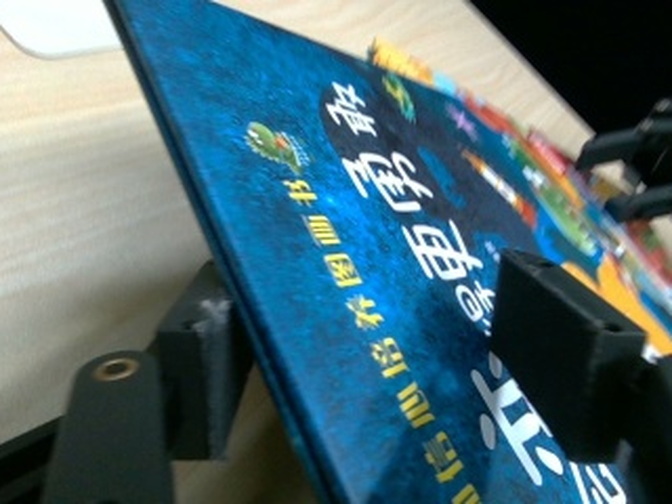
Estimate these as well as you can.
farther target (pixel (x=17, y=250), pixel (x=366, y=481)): pixel (x=17, y=250)
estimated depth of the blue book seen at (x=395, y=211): 0.123 m
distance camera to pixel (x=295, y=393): 0.066 m
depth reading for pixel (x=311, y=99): 0.136 m
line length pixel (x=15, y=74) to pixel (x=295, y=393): 0.175 m
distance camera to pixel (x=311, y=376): 0.068 m
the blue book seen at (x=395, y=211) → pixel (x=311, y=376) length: 0.065 m
